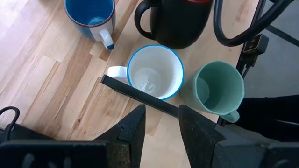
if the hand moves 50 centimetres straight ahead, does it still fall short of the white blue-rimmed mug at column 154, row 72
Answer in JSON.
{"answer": false}
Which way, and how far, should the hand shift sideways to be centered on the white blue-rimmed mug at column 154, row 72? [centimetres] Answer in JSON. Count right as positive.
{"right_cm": -0.3}
